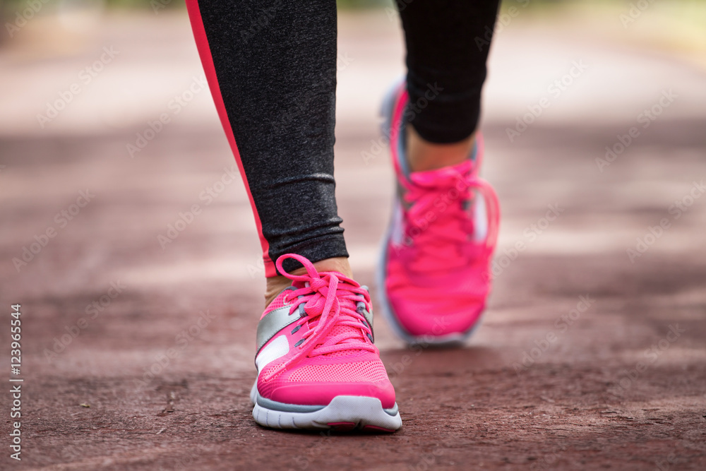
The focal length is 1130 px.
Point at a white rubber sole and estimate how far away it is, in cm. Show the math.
Location: (326, 415)
Endpoints: (253, 411), (401, 418)
Apparent size = sqrt((401 - 253)**2 + (418 - 411)**2) = 148 px
Physical size ~ 9.7 cm
Depth = focal length * physical size / apparent size = 1130 * 9.7 / 148 = 74.1 cm
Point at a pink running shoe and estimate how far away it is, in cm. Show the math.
Location: (435, 243)
Endpoints: (403, 82), (441, 343)
Apparent size = sqrt((441 - 403)**2 + (343 - 82)**2) = 264 px
Physical size ~ 23.8 cm
Depth = focal length * physical size / apparent size = 1130 * 23.8 / 264 = 101.9 cm
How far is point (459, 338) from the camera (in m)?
1.019
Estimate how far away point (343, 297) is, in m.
0.787
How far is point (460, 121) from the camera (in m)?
0.978
